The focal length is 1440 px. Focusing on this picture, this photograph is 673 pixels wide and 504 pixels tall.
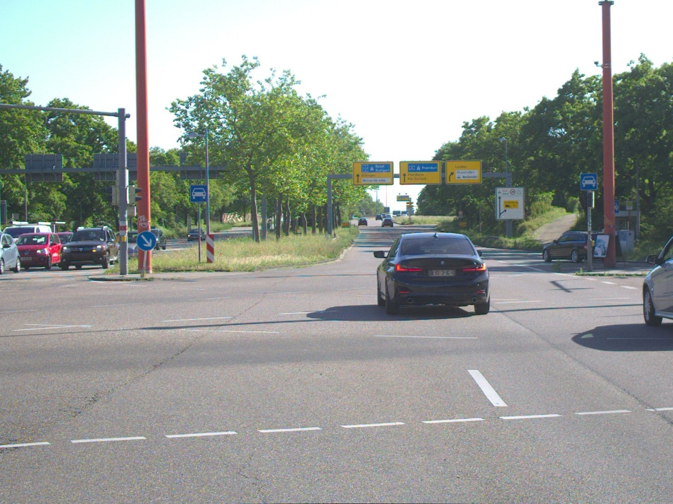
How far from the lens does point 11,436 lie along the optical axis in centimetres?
1089

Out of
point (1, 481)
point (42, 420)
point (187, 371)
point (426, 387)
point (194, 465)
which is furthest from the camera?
point (187, 371)

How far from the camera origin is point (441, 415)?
39.6 ft

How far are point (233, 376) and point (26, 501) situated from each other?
22.3 ft

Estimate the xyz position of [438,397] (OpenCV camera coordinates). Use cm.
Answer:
(94, 133, 1327)

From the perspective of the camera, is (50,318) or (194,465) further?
(50,318)

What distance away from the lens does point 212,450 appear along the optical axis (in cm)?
1019

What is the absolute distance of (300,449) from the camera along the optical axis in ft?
33.9

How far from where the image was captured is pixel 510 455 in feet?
32.7

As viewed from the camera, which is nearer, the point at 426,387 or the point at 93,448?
the point at 93,448

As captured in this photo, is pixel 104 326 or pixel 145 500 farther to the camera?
pixel 104 326

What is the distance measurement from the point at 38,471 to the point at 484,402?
481 centimetres

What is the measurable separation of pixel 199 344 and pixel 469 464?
31.9 ft

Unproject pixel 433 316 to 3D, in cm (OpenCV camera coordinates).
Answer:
(168, 111, 2502)

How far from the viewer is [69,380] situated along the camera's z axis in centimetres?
1454

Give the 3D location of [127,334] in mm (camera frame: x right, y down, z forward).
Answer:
(-2932, 1159, 20258)

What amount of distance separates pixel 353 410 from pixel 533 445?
2259mm

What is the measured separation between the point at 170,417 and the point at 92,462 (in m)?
2.12

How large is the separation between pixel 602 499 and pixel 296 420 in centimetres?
389

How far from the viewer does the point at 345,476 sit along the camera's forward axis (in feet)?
30.0

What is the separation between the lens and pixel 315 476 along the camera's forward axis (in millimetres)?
9145

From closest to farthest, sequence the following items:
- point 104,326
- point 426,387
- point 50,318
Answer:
point 426,387
point 104,326
point 50,318

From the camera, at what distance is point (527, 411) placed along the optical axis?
12333 mm
